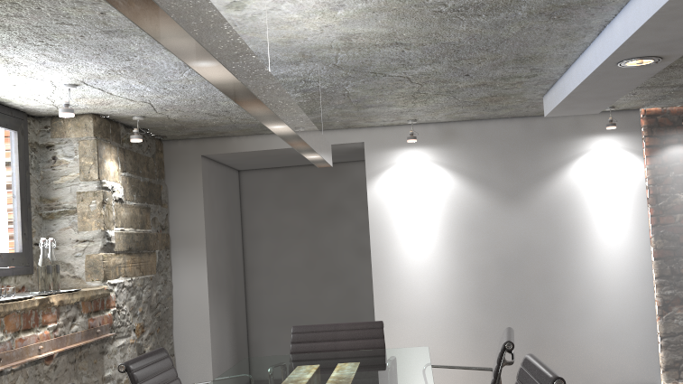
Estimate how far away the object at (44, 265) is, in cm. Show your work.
Edges: (45, 237), (46, 294)
Actual size ≈ 30.5 cm
Size in the image = √((46 - 45)² + (294 - 237)²) = 57 px
Focal length ≈ 800 px
Depth = focal length × actual size / size in the image = 800 × 30.5 / 57 = 428.1 cm
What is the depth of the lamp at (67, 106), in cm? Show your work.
Edges: (70, 83), (66, 118)
Actual size ≈ 18.2 cm
Size in the image = √((70 - 66)² + (118 - 83)²) = 35 px
Depth = focal length × actual size / size in the image = 800 × 18.2 / 35 = 416.0 cm
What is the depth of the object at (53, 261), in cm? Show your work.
Edges: (53, 237), (55, 292)
Actual size ≈ 30.0 cm
Size in the image = √((55 - 53)² + (292 - 237)²) = 55 px
Depth = focal length × actual size / size in the image = 800 × 30.0 / 55 = 436.4 cm
